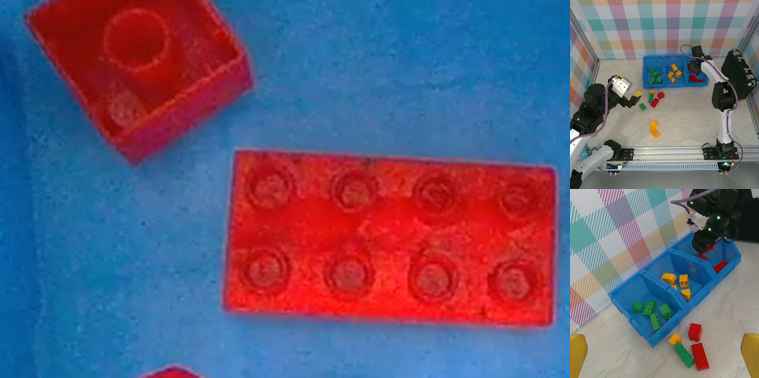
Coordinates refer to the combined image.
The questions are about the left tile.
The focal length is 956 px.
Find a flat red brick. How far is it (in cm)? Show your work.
Position in the image: (391, 238)
Edges: (229, 230), (554, 248)
Apparent size = sqrt((554 - 229)^2 + (248 - 230)^2) = 325 px
Physical size: about 6.4 cm
Distance from the camera = focal length * physical size / apparent size = 956 * 6.4 / 325 = 18.8 cm
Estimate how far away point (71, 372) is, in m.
0.194
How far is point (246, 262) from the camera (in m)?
0.188
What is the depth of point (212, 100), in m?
0.196
